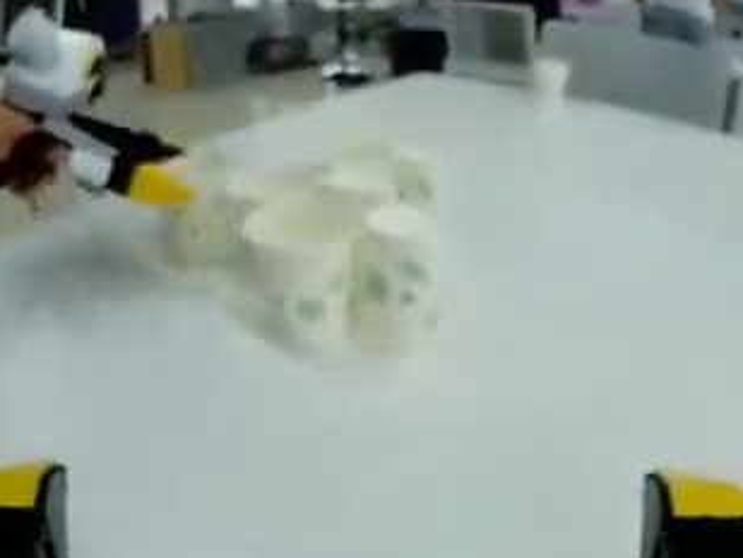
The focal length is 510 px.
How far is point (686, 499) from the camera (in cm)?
7.6
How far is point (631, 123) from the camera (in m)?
0.830
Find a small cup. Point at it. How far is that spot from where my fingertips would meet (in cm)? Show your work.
Where the fingertips would meet: at (386, 457), depth ≈ 12.8 cm
Small cup: at (395, 272), depth ≈ 30.4 cm
Forward = object depth - fingertip depth = 30.4 - 12.8 = 17.6 cm
Right of the fingertips ≈ 1.9 cm
Down from the fingertips ≈ -4.2 cm
Straight-line distance = √(forward² + right² + down²) = √(17.6² + 1.9² + (-4.2)²) = 18.2 cm
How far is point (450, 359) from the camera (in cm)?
31.5
